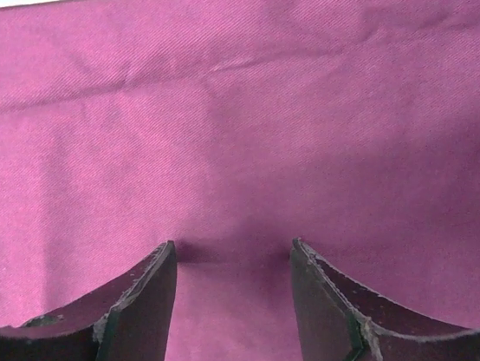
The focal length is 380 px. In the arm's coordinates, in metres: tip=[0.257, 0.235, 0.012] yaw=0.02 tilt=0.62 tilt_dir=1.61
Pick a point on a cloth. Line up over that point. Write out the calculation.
Cloth: at (229, 126)
Going straight down, the gripper lands at: (232, 247)
Offset right in the image ≈ -0.001 m
Offset up in the image ≈ 0.048 m
Image right, in the arm's axes = (cos(yaw), sin(yaw)) = (cos(0.02), sin(0.02)) = (1.000, 0.020)
Image up, in the arm's axes = (-sin(yaw), cos(yaw)) = (-0.020, 1.000)
Move = offset right × image right + offset up × image up = -0.001 × (1.000, 0.020) + 0.048 × (-0.020, 1.000) = (-0.002, 0.048) m
Target = tip + move = (0.257, 0.235) + (-0.002, 0.048) = (0.255, 0.283) m
Length of the move = √((-0.002)² + 0.048²) = 0.048 m
Lined up before the move (within 0.02 m)? 0.048 ≥ 0.02, so no
